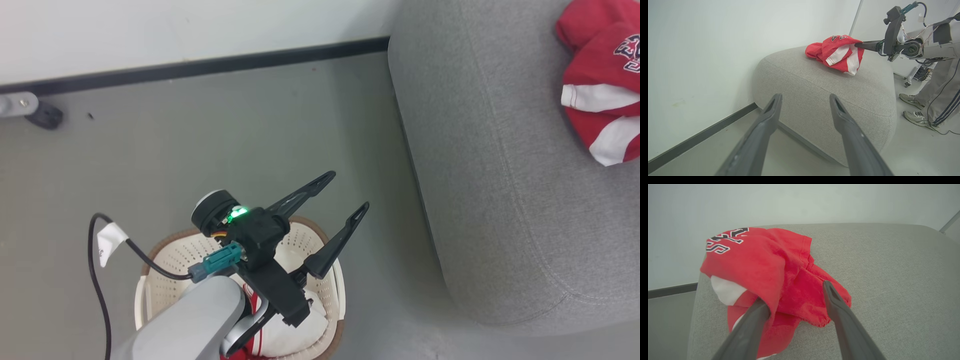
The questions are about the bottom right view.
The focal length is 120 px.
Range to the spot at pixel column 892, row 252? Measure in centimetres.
31.0 cm.

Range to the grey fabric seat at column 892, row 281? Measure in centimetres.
24.5 cm.

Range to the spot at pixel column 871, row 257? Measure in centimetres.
28.2 cm.

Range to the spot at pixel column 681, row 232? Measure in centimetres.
35.0 cm.

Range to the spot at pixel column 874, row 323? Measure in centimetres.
18.4 cm.

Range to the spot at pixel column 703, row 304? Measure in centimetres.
17.6 cm.

